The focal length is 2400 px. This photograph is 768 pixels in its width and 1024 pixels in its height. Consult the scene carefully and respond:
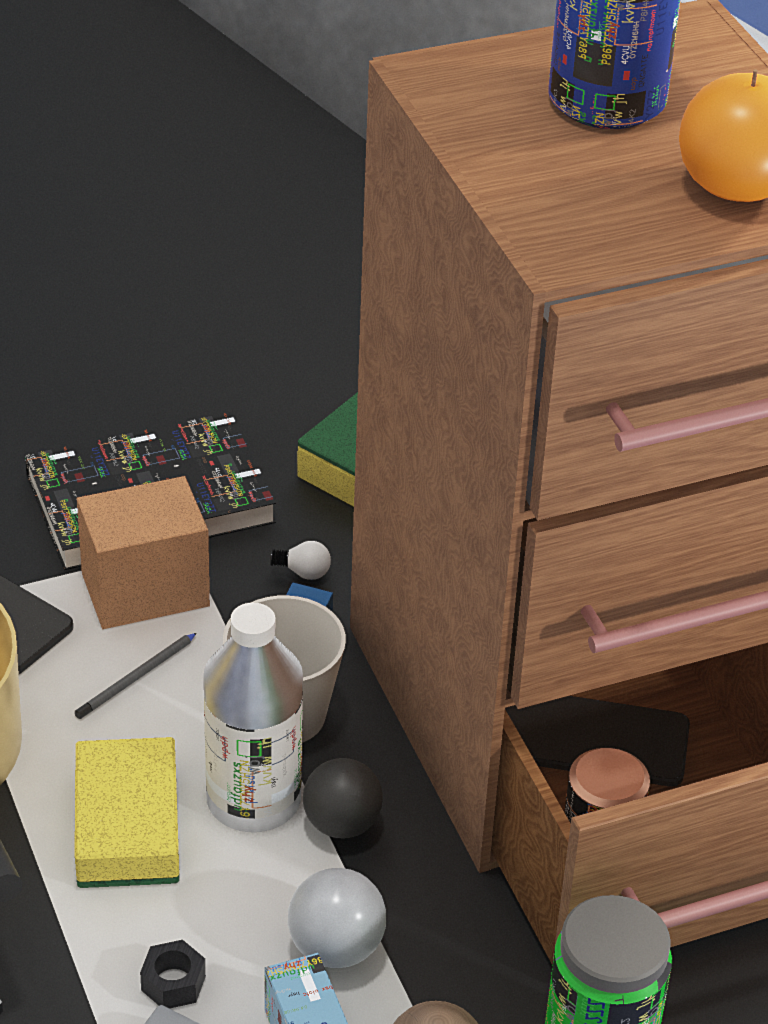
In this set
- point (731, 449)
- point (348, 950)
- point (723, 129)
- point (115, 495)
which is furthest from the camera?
point (115, 495)

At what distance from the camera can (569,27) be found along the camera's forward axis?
1.440m

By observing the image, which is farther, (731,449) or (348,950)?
(348,950)

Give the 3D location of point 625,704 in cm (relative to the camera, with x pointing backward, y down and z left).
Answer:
(-179.1, 14.4, -18.1)

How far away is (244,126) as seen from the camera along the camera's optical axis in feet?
7.820

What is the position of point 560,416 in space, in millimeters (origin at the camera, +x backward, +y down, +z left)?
(-1403, -56, -103)

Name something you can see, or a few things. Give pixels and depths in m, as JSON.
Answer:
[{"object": "phone", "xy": [604, 727], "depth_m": 1.773}, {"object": "bulb", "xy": [304, 559], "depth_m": 1.885}]

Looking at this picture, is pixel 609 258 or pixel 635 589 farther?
pixel 635 589

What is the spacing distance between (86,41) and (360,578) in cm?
91.8

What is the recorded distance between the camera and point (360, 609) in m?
1.828

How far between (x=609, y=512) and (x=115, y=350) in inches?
29.54

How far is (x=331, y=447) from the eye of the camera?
1.964 meters

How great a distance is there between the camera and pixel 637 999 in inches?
57.85

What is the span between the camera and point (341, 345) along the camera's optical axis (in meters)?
2.129

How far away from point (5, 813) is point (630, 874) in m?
0.459

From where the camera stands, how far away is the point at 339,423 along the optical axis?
6.520 feet

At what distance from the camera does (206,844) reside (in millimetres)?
1701

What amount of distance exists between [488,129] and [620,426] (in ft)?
0.696
